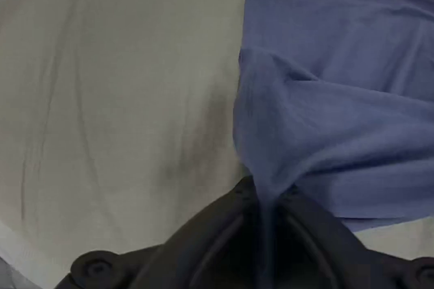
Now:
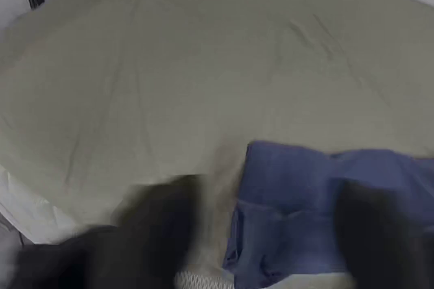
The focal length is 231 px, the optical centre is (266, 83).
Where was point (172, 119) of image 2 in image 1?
[116, 128]
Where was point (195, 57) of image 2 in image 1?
[146, 28]
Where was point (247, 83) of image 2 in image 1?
[215, 57]
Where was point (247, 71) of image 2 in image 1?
[215, 39]
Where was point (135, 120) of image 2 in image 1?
[75, 134]
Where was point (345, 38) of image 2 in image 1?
out of view
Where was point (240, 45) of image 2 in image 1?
[207, 1]
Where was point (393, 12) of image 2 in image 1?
out of view
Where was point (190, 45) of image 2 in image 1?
[141, 11]
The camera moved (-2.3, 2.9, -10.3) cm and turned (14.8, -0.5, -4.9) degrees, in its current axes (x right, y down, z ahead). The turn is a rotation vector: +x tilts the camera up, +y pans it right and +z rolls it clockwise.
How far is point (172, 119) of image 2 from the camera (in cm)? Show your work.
Same point in image 1: (116, 128)
Lens distortion: too large to triangulate
Depth by eye ≈ 26.6 cm
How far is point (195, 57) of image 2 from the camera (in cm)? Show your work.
Same point in image 1: (146, 28)
Lens distortion: too large to triangulate
Depth by eye ≈ 35.9 cm
